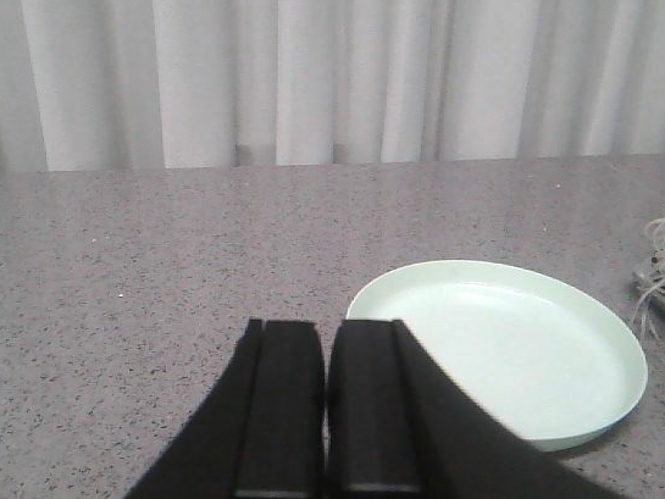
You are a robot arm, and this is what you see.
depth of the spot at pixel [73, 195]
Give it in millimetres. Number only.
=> 633
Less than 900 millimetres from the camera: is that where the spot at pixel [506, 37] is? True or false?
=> true
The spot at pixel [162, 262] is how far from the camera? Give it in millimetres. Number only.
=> 507
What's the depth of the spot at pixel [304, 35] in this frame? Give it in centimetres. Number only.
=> 65.8
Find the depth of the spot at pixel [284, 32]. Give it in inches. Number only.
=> 25.6
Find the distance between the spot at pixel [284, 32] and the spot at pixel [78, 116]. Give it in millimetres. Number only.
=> 253
